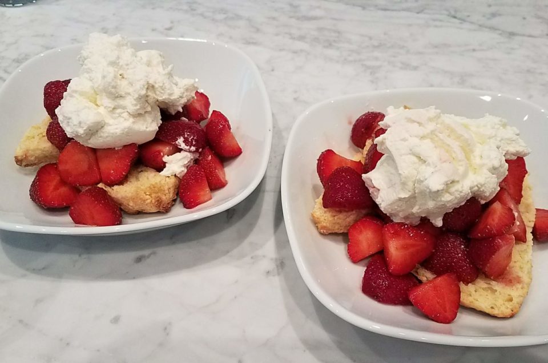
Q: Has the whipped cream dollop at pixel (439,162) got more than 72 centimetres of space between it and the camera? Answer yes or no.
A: no
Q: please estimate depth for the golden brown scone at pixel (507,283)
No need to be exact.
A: Looks like 36 centimetres.
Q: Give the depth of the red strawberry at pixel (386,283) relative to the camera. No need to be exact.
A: The camera is 36 centimetres from the red strawberry at pixel (386,283).
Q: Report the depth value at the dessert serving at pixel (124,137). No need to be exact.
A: Around 39 centimetres.
